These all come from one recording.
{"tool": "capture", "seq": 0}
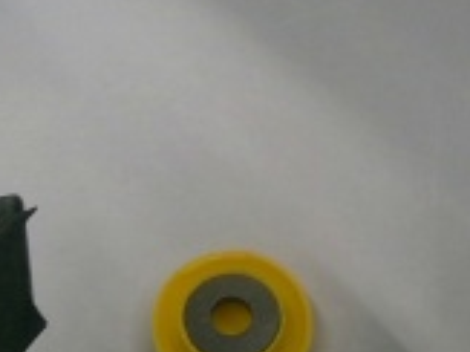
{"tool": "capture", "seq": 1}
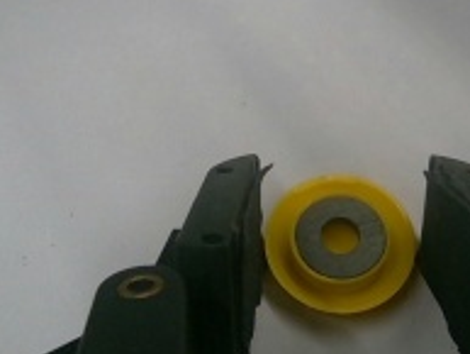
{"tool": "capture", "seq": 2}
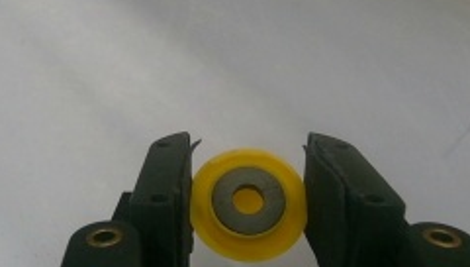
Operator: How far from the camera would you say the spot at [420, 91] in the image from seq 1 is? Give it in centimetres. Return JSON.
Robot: {"result_cm": 12.6}
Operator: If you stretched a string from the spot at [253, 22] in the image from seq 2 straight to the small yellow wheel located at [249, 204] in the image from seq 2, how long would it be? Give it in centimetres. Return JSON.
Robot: {"result_cm": 13.6}
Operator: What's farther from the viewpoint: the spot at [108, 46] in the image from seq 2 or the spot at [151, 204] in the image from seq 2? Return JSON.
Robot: {"result": "spot at [108, 46] in the image from seq 2"}
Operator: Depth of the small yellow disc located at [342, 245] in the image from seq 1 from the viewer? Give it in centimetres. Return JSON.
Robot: {"result_cm": 9.2}
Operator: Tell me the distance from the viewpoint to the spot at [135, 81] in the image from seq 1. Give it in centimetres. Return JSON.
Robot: {"result_cm": 13.6}
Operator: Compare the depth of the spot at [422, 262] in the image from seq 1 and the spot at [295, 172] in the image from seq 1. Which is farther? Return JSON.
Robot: {"result": "spot at [295, 172] in the image from seq 1"}
